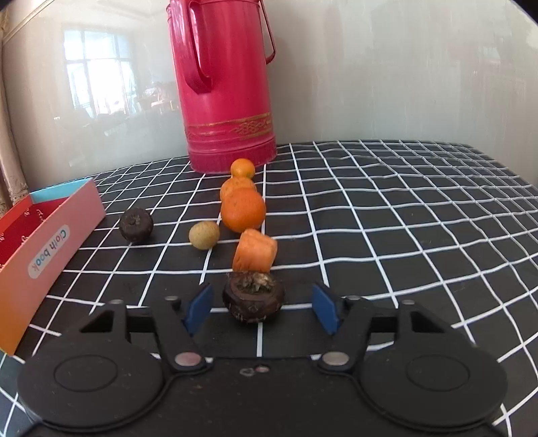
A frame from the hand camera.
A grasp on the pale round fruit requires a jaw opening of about 0.026 meters.
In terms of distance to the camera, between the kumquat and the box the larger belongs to the kumquat.
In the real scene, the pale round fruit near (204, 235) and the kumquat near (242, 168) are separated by 0.136 meters, point to point.
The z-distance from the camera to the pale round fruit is 0.203 meters.
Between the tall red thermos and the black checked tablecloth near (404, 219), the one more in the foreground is the black checked tablecloth.
